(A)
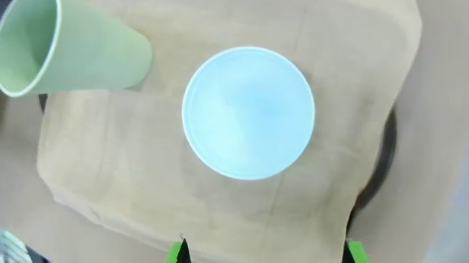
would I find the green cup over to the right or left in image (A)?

left

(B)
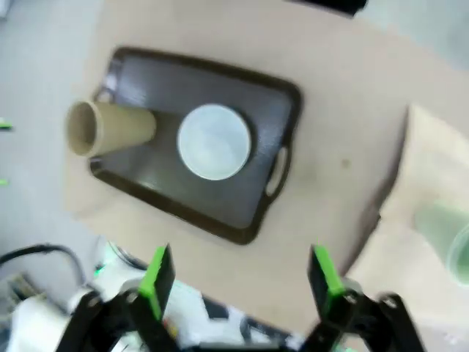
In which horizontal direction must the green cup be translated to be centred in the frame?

left

